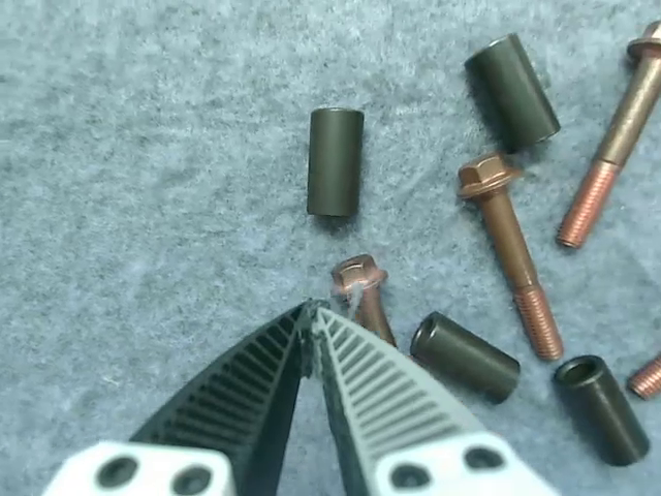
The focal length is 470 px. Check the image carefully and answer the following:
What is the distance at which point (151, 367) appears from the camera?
0.173 m

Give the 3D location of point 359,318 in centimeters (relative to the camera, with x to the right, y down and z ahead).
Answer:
(1.0, 2.4, 16.1)

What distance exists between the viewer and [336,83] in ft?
0.533

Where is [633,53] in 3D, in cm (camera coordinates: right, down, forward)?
(10.0, -6.4, 15.3)

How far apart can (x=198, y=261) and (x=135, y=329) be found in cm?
3.5

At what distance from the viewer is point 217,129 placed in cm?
16.5

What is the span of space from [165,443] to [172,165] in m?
0.111

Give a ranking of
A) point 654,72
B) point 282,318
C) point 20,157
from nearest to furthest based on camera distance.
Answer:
1. point 282,318
2. point 654,72
3. point 20,157

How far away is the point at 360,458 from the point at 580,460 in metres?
0.136

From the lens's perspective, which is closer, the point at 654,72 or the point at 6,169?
the point at 654,72

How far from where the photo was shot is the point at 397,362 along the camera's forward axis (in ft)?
0.338

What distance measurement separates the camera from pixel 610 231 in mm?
164

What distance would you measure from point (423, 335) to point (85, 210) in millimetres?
129

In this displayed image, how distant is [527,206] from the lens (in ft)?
0.541

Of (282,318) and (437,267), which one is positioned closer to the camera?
(282,318)

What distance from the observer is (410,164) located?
0.164 m

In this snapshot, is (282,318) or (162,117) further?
(162,117)

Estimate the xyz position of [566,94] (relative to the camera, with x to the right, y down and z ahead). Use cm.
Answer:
(8.1, -5.3, 16.0)

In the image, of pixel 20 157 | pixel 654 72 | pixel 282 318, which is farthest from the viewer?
pixel 20 157

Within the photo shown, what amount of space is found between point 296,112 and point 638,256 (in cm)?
13.1

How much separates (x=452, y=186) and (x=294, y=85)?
0.066m

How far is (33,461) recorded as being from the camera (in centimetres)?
17.8

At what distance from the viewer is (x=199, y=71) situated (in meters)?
0.164
